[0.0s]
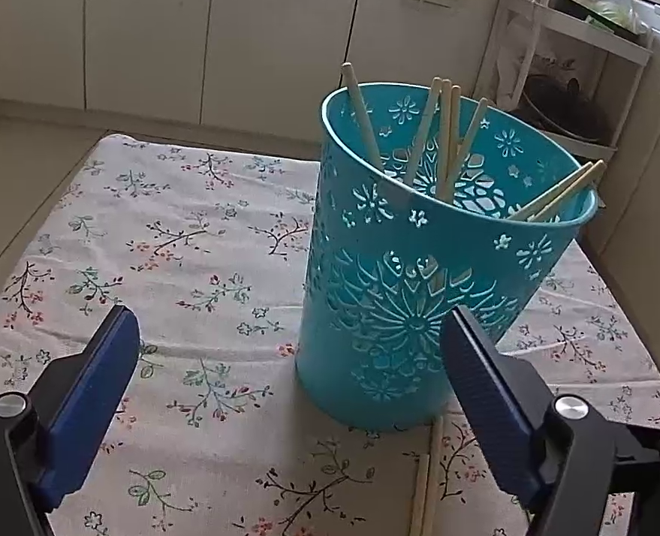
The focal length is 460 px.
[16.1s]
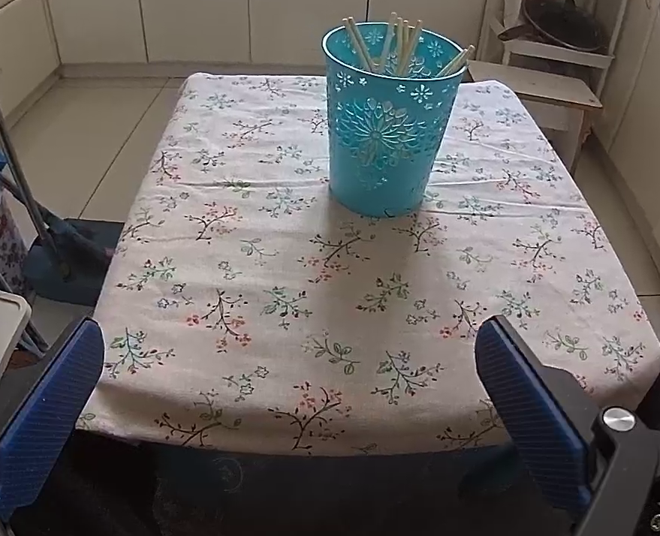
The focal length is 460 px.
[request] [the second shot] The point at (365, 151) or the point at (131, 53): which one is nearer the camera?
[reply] point at (365, 151)
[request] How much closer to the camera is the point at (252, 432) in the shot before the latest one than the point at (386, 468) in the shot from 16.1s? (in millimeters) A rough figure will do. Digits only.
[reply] 462
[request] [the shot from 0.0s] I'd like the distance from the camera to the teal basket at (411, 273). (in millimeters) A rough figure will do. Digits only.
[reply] 170
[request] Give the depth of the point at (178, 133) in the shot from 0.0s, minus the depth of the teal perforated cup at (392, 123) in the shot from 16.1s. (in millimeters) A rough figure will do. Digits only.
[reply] 892
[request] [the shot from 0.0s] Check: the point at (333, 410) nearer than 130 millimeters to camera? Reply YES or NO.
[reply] NO.
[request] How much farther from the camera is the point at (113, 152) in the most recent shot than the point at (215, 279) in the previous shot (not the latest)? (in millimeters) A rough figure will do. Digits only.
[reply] 869
